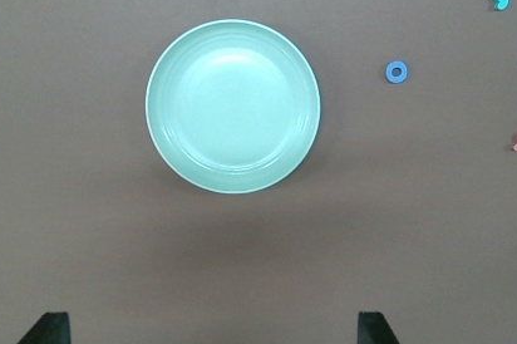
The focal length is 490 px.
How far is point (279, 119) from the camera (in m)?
0.571
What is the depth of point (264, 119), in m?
0.572
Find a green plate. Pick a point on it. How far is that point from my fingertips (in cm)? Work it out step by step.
Where the fingertips would meet: pixel (215, 322), depth ≈ 16.4 cm
Green plate: pixel (232, 108), depth ≈ 57.2 cm
Ahead = object depth − fingertip depth = 57.2 − 16.4 = 40.8 cm
Right of the fingertips ≈ -0.5 cm
Down from the fingertips ≈ -9.7 cm
Total distance = √(ahead² + right² + down²) = √(40.8² + (-0.5)² + (-9.7)²) = 41.9 cm
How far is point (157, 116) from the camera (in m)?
0.560
